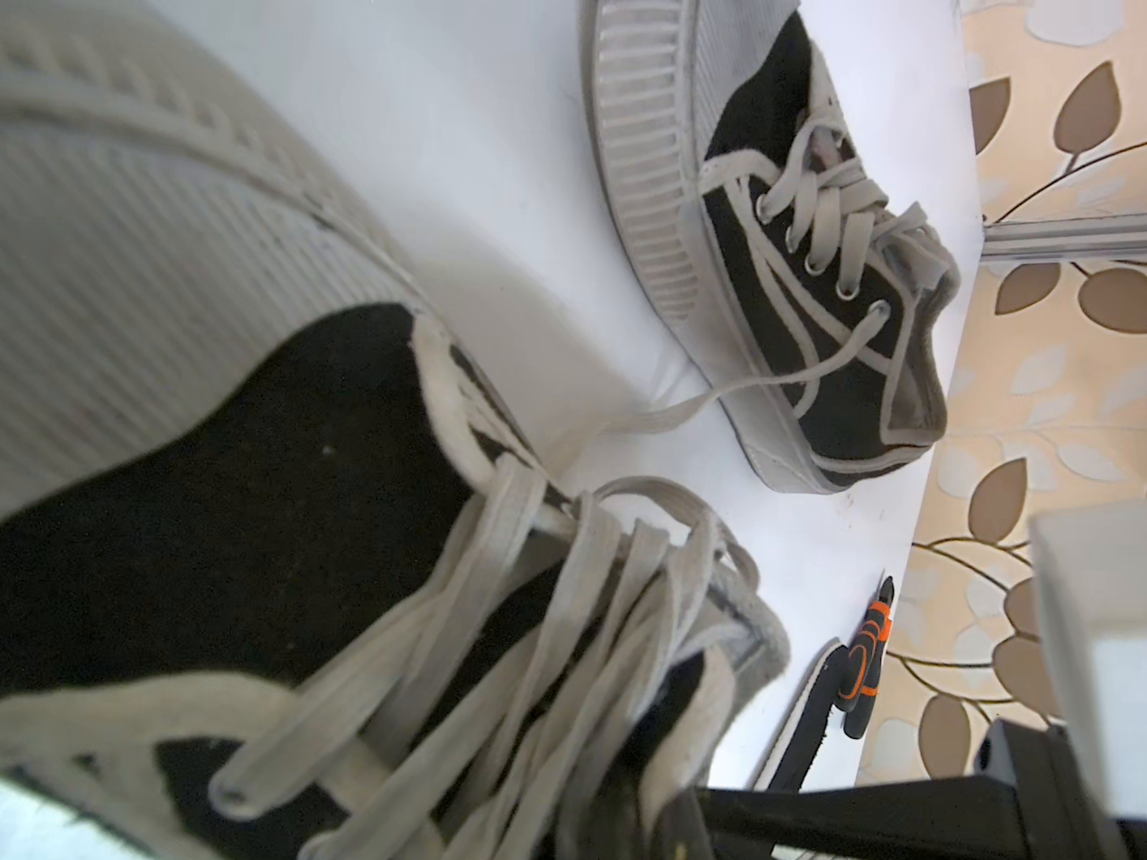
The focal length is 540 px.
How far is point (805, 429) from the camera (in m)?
0.239
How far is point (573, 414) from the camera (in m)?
0.183
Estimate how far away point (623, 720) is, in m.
0.086
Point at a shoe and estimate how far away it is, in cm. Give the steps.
Pixel: (797, 285)
Opposite edges: (648, 296), (861, 166)
Size in pixels = √((861 − 648)² + (296 − 166)²) = 250 px
Physical size ≈ 8.7 cm
Depth = focal length × physical size ÷ size in pixels = 540 × 8.7 ÷ 250 = 18.8 cm
